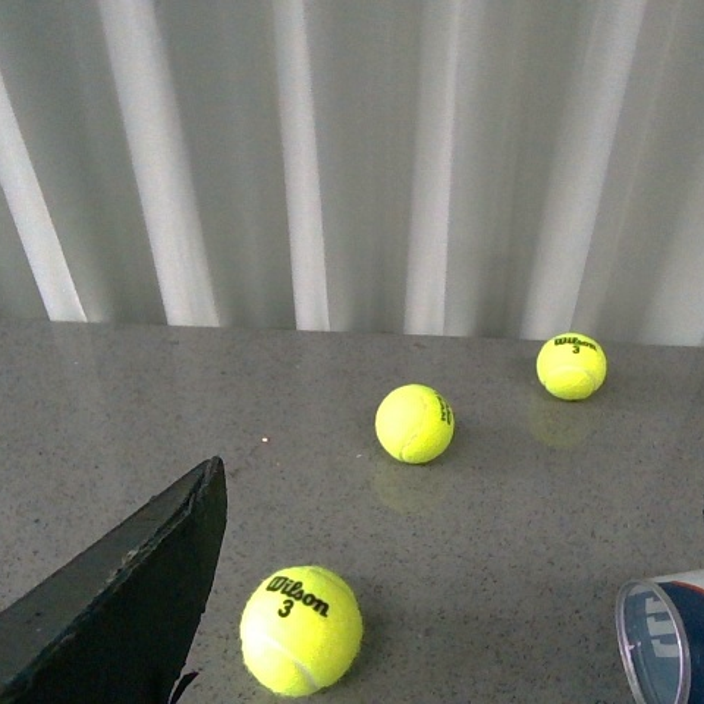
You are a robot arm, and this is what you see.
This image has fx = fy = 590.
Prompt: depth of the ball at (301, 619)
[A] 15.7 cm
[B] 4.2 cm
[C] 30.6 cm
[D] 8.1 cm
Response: C

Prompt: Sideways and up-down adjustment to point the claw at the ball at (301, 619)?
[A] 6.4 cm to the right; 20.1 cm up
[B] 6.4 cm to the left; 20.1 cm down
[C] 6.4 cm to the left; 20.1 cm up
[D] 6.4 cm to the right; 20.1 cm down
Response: B

